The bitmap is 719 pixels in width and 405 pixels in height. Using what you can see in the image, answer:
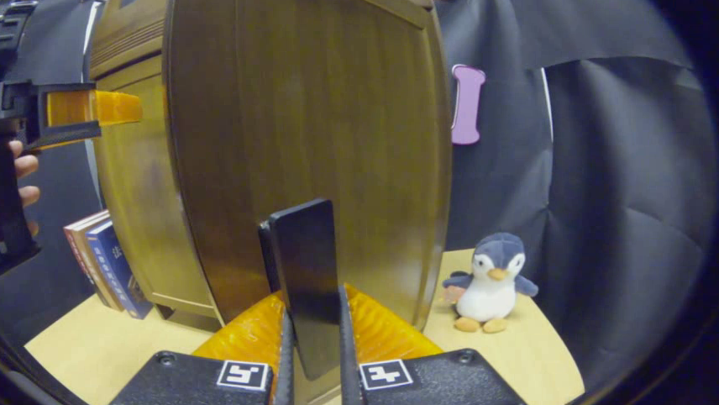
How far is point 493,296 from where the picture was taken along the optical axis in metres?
0.437

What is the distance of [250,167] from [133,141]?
321mm

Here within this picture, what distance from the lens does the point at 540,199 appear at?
0.863 meters

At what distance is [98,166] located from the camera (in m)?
0.288

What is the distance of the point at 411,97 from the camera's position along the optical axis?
0.238 metres

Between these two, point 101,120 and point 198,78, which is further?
point 101,120

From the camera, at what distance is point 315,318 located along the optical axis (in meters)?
0.126

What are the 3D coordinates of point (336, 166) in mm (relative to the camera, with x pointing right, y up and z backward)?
(-15, 28, -182)

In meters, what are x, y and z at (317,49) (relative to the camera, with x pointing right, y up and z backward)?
(-0.024, 0.111, -0.146)

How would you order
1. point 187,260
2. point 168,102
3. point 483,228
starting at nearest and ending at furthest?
point 168,102, point 187,260, point 483,228

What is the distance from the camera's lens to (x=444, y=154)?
0.298m

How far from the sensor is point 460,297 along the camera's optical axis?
506mm

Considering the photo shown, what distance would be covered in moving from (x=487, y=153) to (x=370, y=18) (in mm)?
849

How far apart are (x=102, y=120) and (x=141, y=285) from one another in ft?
1.525

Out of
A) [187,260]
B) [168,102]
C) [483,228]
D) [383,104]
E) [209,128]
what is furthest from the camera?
[483,228]

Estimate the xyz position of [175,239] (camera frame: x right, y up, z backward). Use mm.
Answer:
(-283, -72, -345)

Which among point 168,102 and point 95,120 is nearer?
point 168,102

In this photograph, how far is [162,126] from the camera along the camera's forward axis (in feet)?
0.915

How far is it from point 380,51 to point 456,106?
0.740 m

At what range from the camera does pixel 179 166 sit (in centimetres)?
10.2

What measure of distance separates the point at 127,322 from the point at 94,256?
8.68 inches

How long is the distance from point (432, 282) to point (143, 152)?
0.478 m

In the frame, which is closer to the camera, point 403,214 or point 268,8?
point 268,8
